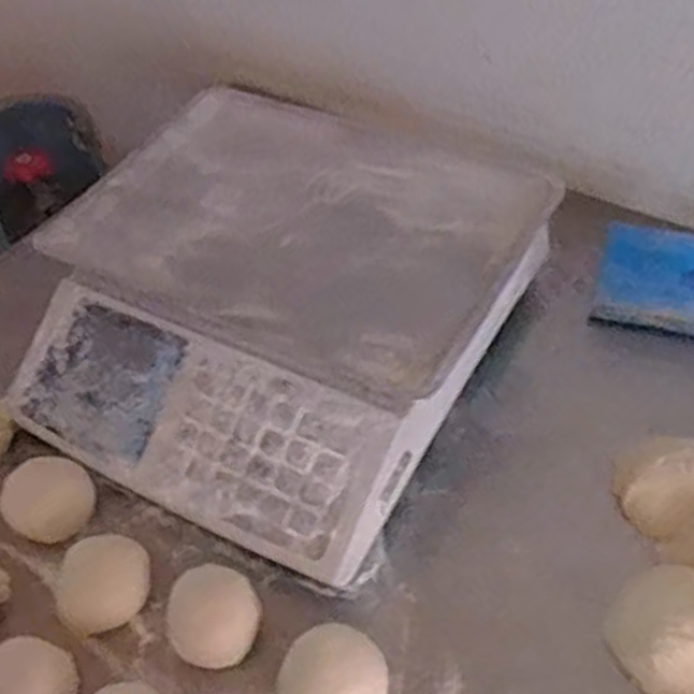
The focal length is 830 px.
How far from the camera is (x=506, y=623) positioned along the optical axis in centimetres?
53.4

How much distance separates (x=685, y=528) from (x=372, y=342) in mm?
240

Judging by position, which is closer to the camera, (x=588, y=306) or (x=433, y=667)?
(x=433, y=667)

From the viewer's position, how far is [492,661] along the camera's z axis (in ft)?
1.697

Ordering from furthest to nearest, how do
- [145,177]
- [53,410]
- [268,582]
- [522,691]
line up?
1. [145,177]
2. [53,410]
3. [268,582]
4. [522,691]

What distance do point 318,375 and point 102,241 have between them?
0.733 feet

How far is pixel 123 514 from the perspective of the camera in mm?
600

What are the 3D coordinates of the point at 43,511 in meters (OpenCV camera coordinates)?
(-0.219, 0.119, 0.584)

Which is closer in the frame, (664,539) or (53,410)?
(664,539)

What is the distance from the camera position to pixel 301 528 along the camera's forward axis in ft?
1.781

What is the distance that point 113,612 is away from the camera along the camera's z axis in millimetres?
527

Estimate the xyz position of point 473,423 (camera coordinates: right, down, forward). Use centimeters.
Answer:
(9.6, 5.9, 64.0)

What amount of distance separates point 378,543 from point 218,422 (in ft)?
0.457

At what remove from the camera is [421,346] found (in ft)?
1.824

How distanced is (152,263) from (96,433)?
0.135m

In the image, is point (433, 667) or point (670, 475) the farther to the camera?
point (670, 475)

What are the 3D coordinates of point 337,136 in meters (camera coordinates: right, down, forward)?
(-0.009, -0.181, 0.734)

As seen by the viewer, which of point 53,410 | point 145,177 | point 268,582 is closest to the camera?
point 268,582

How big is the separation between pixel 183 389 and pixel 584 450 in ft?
0.981

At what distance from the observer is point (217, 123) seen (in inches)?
29.28

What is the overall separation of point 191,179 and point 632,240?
1.172 ft

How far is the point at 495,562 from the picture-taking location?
0.564 m

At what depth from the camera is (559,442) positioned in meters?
0.630
